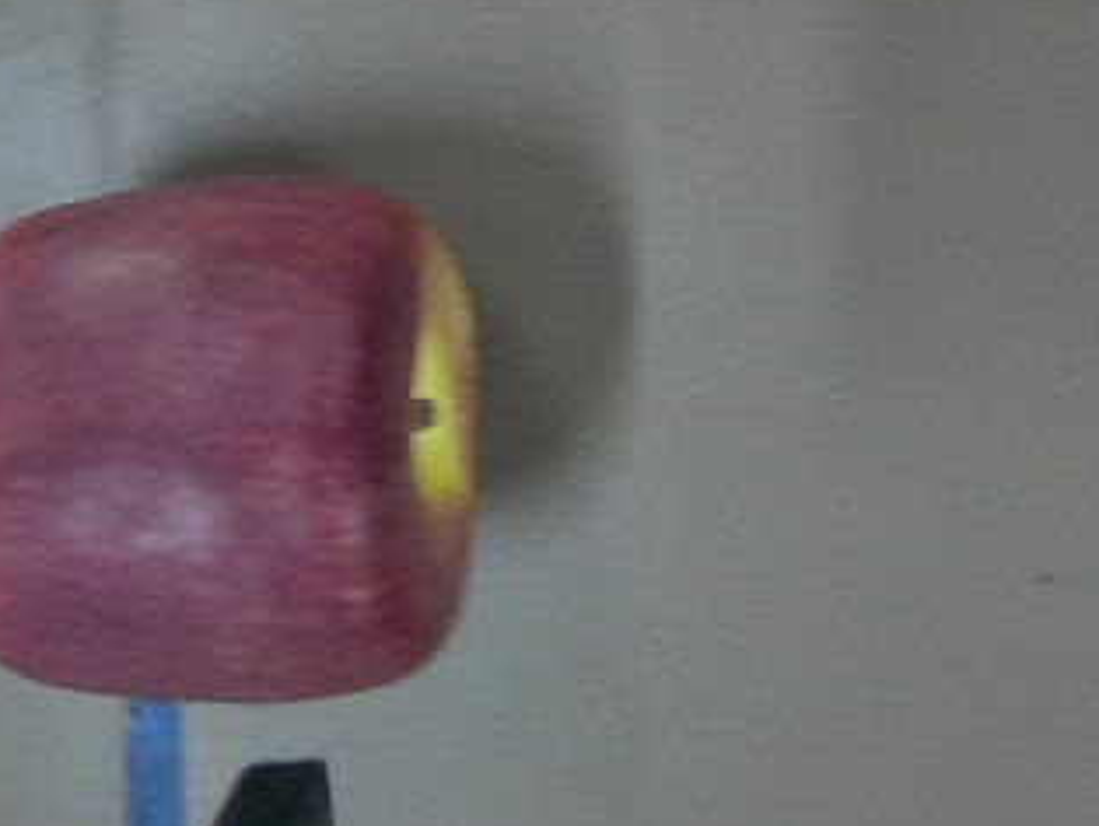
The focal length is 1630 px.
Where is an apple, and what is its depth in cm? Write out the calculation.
Position in the image: (204, 393)
Endpoints: (199, 183), (199, 698)
Apparent size = 698 - 183 = 515 px
True size: about 6.9 cm
Distance = focal length * true size / apparent size = 1630 * 6.9 / 515 = 21.8 cm
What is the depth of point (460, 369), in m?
0.252
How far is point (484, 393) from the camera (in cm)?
27.2
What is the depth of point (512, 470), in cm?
27.5
